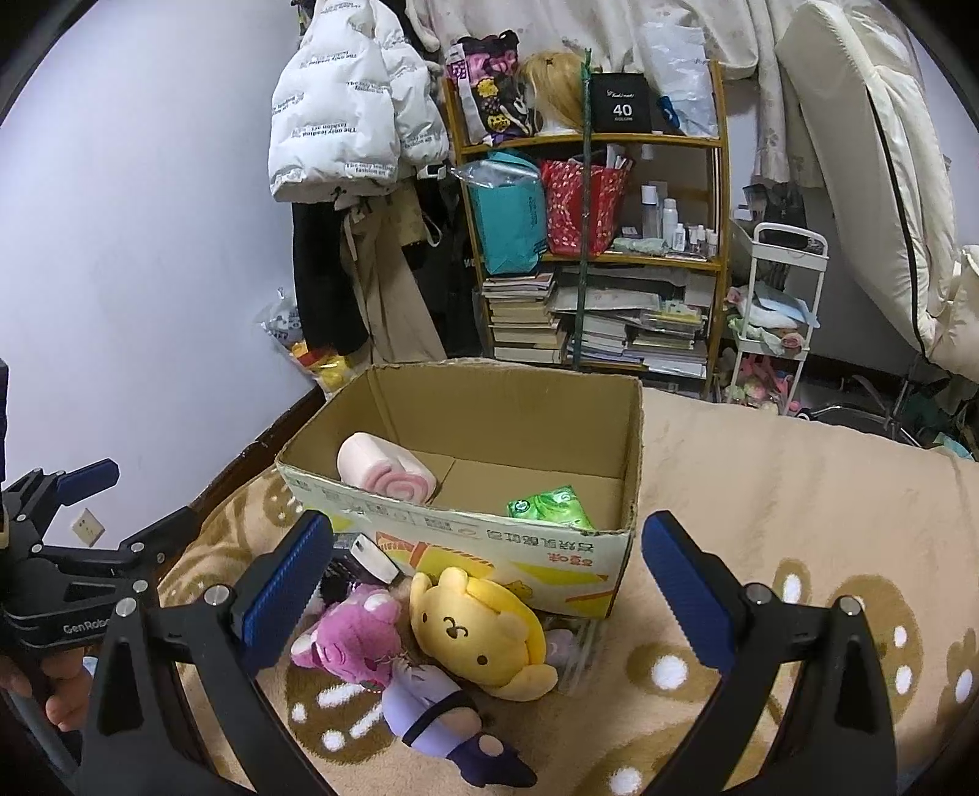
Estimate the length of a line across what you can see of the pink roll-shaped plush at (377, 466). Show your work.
Real span ≈ 9.0 cm
Endpoints: (337, 452), (435, 486)
Span in the image = √((435 − 337)² + (486 − 452)²) = 104 px
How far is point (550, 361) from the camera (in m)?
1.099
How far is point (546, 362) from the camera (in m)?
1.111
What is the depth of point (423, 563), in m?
0.246
